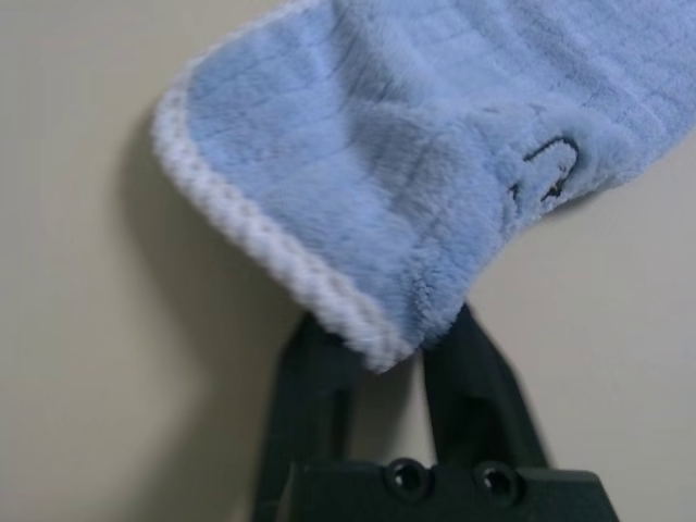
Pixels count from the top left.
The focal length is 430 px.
Input: Less than 30cm from the camera: is that where the surface at (404, 369) is?
Output: Yes.
Input: Less than 6cm from the camera: is that where the surface at (370, 435) is?
Output: No.
Input: Less than 9cm from the camera: is that where the surface at (638, 427) is?
Output: No.
Input: Less than 20cm from the camera: is that where the surface at (5, 322) is?
Output: Yes.
Input: Less than 5cm from the camera: is that where the surface at (5, 413) is?
Output: No.
Input: Less than 9cm from the camera: is that where the surface at (667, 434) is?
Output: No.
